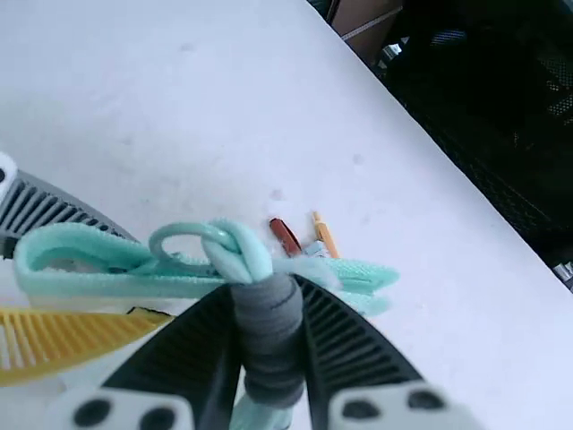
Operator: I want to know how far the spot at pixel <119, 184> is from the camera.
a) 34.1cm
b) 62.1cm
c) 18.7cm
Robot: a
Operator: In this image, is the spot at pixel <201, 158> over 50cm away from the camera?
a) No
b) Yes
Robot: a
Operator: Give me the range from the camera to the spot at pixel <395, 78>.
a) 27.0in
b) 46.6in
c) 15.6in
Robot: a
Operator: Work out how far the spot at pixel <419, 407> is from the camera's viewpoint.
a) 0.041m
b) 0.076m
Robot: b
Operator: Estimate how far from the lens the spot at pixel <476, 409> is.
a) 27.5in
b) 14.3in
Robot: b
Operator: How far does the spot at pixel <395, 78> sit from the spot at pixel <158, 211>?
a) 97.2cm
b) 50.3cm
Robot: b
